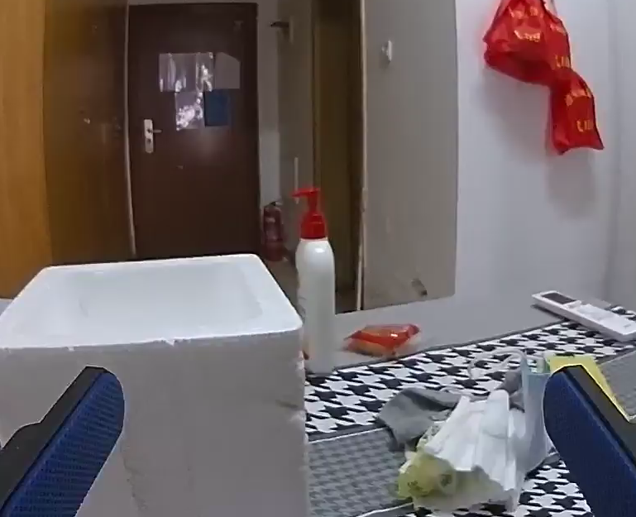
the point at (x=130, y=334) depth (from camera) ... 0.8 feet
camera depth of the point at (x=33, y=36) ... 4.0 feet
closest between the point at (x=512, y=306) and the point at (x=497, y=83) ... the point at (x=512, y=306)
the point at (x=130, y=334) → the point at (x=497, y=83) length ... 5.2 feet
the point at (x=374, y=275) z distance from camera ... 7.8 feet
camera depth of the point at (x=261, y=82) ... 12.8 feet
the point at (x=499, y=205) depth value ... 5.4 feet
